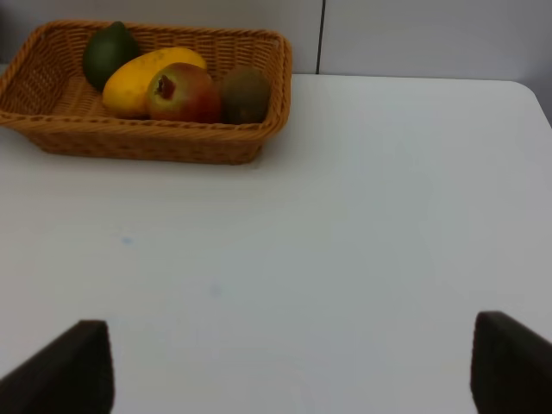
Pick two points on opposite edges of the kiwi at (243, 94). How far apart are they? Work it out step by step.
True size ≈ 5.5 cm
Edge pixels: (221, 97), (271, 92)
Size in pixels = √((271 − 221)² + (97 − 92)²) = 50 px
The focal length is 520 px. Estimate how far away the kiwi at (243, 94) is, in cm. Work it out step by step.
Depth = focal length × true size ÷ size in pixels = 520 × 5.5 ÷ 50 = 57.2 cm
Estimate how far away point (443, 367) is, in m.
0.404
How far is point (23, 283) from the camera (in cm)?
44.9
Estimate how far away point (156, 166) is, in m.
0.553
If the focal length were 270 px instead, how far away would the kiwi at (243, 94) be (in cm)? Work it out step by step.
Depth = focal length × true size ÷ size in pixels = 270 × 5.5 ÷ 50 = 29.7 cm
